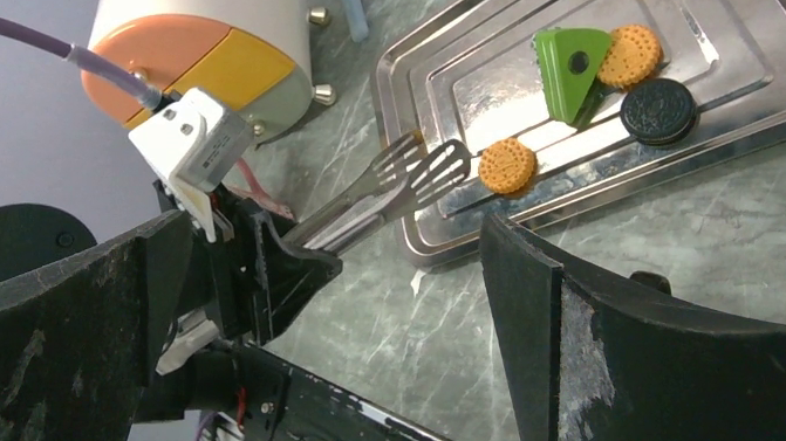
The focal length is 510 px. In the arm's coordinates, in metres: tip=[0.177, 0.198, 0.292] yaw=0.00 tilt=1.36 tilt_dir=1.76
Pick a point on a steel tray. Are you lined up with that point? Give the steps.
Steel tray: at (736, 6)
Going straight down, the gripper lands at: (632, 319)
Gap right in the picture: about 0.111 m
Gap up in the picture: about 0.200 m
Picture right, in the arm's axes = (cos(yaw), sin(yaw)) = (cos(0.00), sin(0.00)) = (1.000, 0.000)
Picture up, in the arm's axes = (-sin(yaw), cos(yaw)) = (0.000, 1.000)
Move = gap right * picture right + gap up * picture up = 0.111 * (1.000, 0.000) + 0.200 * (0.000, 1.000) = (0.111, 0.200) m
Goal = tip + move = (0.177, 0.198) + (0.111, 0.200) = (0.288, 0.398) m
Distance to move = sqrt(0.111^2 + 0.200^2) = 0.229 m
Lined up (within 0.02 m)? 0.229 >= 0.02, so no
